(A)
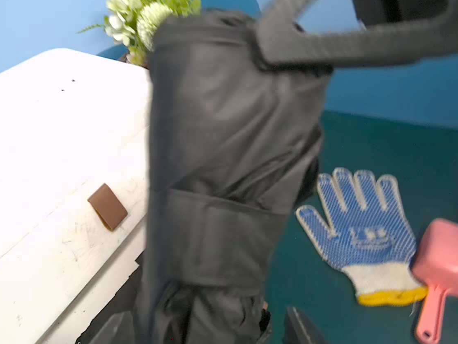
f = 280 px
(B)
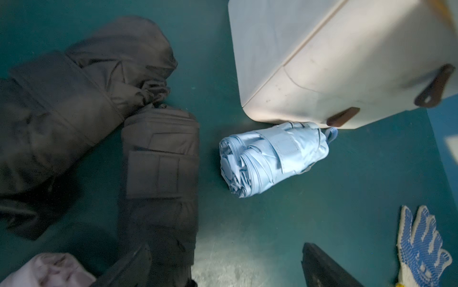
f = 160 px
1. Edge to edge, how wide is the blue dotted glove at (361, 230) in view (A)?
approx. 126 millimetres
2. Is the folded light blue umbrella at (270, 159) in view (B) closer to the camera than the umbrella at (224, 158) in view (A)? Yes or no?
no
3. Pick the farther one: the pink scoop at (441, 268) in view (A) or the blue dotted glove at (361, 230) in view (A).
the blue dotted glove
